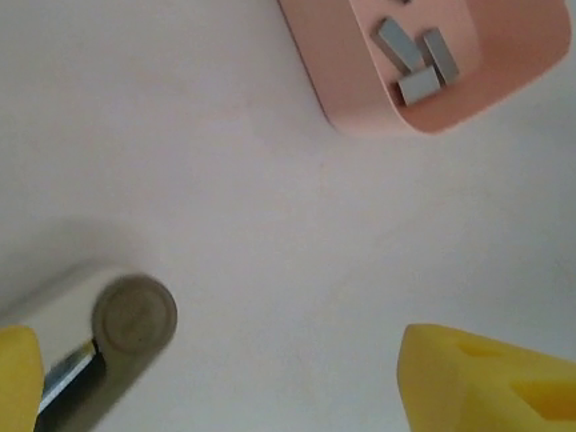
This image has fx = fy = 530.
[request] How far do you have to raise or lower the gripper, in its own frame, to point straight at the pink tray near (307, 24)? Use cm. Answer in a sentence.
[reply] The gripper's vertical error to the pink tray near (307, 24), expressed in its own frame, is 2.9cm up.
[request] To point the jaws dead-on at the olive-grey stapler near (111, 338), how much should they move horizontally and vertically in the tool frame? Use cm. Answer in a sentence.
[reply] The in-plane displacement from the gripper axis to the olive-grey stapler near (111, 338) amounts to 3.1cm left and 4.0cm down.
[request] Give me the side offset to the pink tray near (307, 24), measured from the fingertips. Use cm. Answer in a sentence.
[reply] The lateral shift required before the jaws line up with the pink tray near (307, 24) is 3.6cm right.
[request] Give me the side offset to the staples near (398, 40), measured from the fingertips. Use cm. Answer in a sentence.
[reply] The lateral shift required before the jaws line up with the staples near (398, 40) is 8.4cm right.
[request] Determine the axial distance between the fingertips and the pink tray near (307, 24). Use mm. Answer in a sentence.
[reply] Along where the gripper points, the separation between its tips and the pink tray near (307, 24) is 142mm.
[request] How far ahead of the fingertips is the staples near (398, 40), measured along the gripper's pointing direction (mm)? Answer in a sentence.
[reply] The remaining forward travel before the fingers are even with the staples near (398, 40) is 173mm.
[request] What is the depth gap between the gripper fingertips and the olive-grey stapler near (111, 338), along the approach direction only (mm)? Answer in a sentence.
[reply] Ignoring sideways offset, the olive-grey stapler near (111, 338) is ahead of the fingertips along the tool axis by 43mm.
